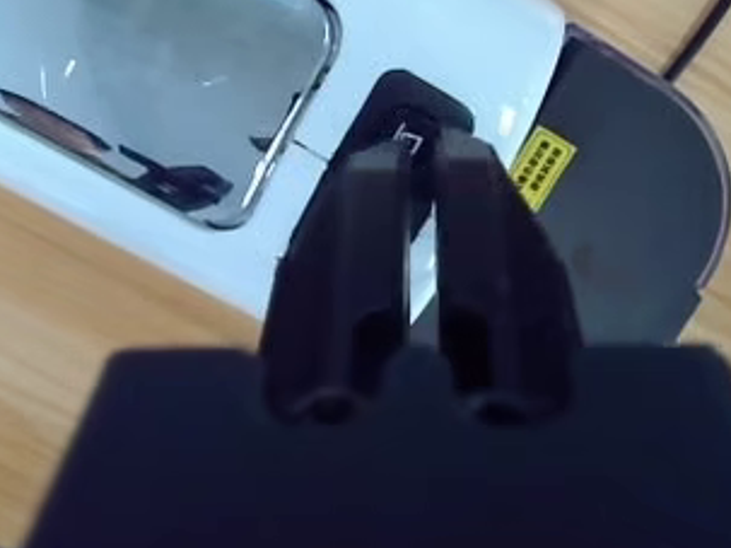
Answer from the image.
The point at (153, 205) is twenty-two centimetres above the table.
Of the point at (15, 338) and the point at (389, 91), the point at (389, 91) is higher.
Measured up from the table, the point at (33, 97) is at twenty-two centimetres.
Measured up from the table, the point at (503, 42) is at twenty-one centimetres.
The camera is thirty-five centimetres above the table.
